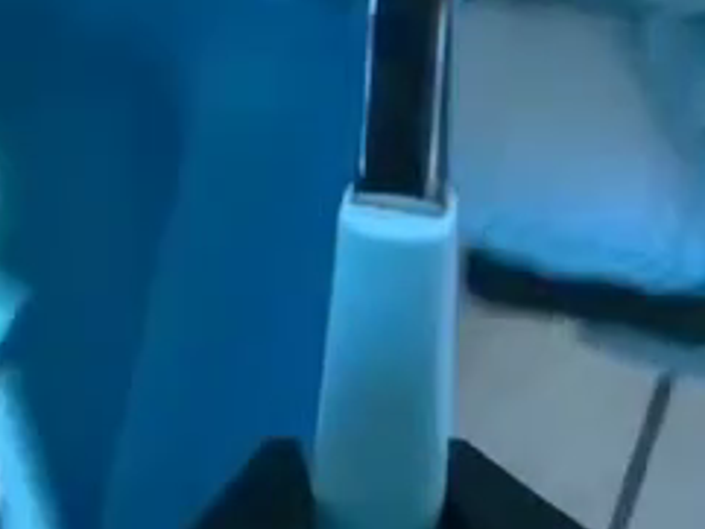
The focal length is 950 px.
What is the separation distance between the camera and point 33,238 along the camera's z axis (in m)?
0.22

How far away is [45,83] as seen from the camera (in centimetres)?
21.4

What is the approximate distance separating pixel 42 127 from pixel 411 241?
158 millimetres

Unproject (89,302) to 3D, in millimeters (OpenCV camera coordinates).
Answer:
(-65, 9, 228)

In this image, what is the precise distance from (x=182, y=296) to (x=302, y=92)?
59 mm

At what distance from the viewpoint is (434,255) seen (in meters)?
0.08

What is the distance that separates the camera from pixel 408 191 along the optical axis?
0.08 metres

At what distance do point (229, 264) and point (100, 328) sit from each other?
39 mm

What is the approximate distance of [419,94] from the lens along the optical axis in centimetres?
8.1

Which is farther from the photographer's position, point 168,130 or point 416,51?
point 168,130

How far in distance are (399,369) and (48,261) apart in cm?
15.8

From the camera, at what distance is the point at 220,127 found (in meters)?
0.23

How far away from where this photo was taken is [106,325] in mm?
231

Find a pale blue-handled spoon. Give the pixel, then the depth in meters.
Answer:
(381,337), 0.082 meters

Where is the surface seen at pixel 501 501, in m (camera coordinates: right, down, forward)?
(0.014, 0.022, 0.088)

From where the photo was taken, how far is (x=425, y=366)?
0.270ft
